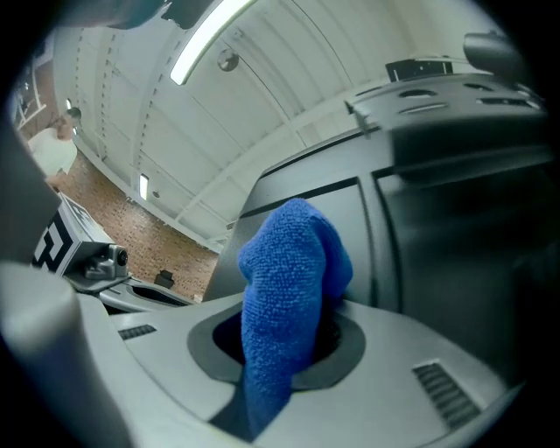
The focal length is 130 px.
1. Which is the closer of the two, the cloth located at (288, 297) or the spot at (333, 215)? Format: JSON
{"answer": "cloth located at (288, 297)"}
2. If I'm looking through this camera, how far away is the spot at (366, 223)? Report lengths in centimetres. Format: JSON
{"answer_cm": 11.0}
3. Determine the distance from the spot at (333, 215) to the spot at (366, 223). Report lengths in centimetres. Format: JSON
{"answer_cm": 3.7}
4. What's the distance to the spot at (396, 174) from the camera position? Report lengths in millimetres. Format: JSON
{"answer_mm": 114}
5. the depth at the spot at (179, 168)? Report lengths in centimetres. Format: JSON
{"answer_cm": 193.9}
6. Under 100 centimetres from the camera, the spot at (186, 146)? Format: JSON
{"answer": false}
